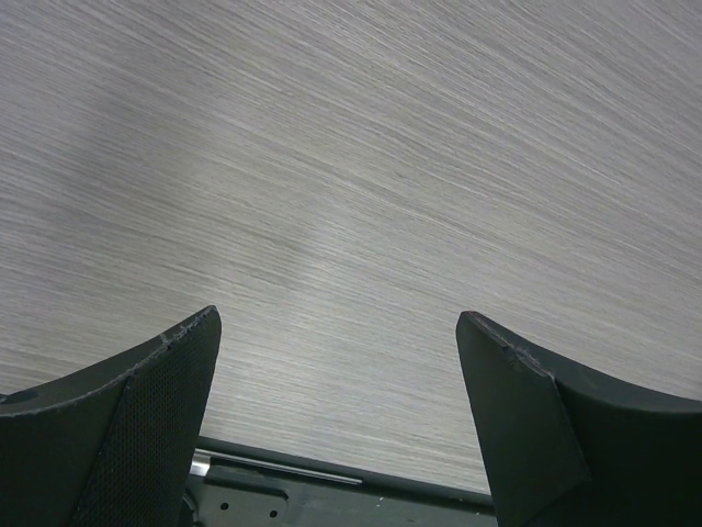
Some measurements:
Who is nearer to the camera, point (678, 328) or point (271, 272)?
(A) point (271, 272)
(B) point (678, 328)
A
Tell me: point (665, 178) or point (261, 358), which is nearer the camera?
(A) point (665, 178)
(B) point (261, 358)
B
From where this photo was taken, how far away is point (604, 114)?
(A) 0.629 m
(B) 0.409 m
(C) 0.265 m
B
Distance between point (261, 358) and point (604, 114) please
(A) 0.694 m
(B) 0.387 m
B
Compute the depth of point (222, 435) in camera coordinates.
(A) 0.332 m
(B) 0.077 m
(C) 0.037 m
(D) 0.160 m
A
